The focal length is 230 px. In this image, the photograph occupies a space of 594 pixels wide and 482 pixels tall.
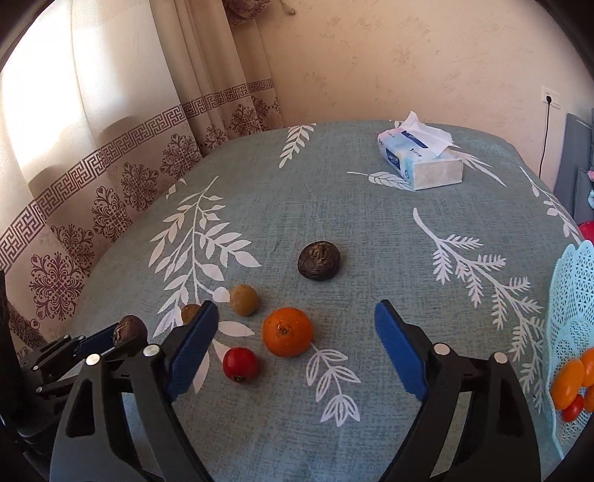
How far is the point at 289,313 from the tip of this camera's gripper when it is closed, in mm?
37

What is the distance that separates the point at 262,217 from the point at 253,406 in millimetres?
227

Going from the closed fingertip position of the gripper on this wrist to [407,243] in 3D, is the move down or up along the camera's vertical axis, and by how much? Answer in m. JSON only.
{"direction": "up", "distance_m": 0.036}

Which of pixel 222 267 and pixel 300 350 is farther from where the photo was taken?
pixel 222 267

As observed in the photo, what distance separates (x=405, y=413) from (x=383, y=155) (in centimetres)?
36.2

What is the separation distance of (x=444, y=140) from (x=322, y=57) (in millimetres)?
882

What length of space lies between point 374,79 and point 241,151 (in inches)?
29.90

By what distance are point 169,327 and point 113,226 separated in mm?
300

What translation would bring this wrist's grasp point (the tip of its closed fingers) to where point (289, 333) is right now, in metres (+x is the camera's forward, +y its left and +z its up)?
(0.023, 0.004, -0.027)

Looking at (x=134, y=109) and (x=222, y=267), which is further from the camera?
(x=134, y=109)

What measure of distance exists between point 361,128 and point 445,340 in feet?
1.378

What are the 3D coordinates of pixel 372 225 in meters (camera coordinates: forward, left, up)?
(0.248, -0.088, 0.020)

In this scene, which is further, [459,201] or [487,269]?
[459,201]

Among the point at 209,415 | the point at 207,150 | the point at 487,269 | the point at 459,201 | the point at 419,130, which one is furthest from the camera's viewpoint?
the point at 207,150

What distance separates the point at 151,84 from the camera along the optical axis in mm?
384

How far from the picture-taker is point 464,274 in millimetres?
173

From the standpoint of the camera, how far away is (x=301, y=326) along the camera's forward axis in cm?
15.6

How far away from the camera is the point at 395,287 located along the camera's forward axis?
18.8 cm

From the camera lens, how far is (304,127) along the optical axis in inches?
18.53

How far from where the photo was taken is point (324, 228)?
26.3 centimetres

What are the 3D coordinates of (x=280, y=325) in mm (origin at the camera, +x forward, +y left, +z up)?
(155, 10, -58)

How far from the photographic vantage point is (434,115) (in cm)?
79.3

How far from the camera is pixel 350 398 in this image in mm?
131

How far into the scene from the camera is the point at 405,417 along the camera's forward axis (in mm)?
109

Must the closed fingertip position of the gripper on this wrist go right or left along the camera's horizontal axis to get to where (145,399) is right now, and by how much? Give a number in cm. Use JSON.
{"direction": "left", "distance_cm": 4.5}

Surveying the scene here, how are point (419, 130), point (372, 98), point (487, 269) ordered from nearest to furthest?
point (487, 269) < point (419, 130) < point (372, 98)

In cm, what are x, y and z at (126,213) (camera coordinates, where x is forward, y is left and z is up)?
(38.1, 35.2, 6.4)
